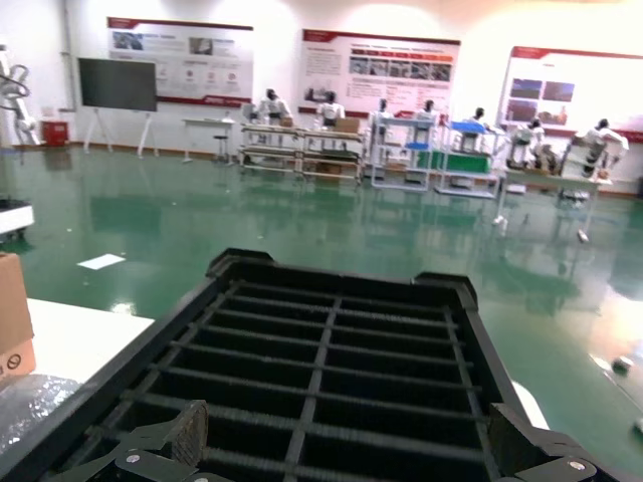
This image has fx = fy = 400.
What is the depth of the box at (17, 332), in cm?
51.4
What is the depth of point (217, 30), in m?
6.08
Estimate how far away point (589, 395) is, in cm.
177.3
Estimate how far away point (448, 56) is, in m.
5.78
